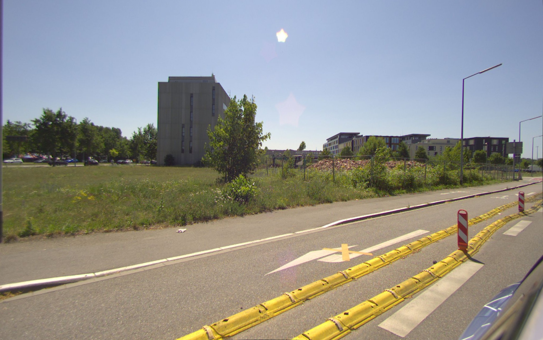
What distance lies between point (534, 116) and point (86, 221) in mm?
54515

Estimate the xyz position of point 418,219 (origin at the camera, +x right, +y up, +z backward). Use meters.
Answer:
(4.39, -1.48, -8.20)

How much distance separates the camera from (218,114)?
54.5 ft

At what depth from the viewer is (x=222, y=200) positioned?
8449 mm

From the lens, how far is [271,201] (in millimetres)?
9223

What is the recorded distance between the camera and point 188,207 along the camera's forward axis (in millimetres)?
7873

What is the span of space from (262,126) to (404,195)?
8.59 m

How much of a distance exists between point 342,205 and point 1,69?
956 cm

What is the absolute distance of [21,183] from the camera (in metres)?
16.4

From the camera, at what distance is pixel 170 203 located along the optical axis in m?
8.43

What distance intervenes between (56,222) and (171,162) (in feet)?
244

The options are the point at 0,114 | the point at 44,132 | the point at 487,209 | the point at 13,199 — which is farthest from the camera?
the point at 44,132

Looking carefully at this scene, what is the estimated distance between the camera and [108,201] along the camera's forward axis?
824 cm

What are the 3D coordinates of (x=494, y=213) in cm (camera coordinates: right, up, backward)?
(749, -148, -929)

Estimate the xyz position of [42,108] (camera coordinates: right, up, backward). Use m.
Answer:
(-40.87, 10.21, -50.86)

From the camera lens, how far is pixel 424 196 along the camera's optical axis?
14.0 meters

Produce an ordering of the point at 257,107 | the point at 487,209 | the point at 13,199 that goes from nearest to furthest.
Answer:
1. the point at 13,199
2. the point at 487,209
3. the point at 257,107

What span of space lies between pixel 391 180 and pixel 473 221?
794 centimetres

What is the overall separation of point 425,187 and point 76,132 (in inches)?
2332

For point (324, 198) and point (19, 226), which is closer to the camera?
point (19, 226)

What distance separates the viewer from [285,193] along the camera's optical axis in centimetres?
1116

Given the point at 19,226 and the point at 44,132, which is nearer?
the point at 19,226

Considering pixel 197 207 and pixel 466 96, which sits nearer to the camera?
pixel 197 207
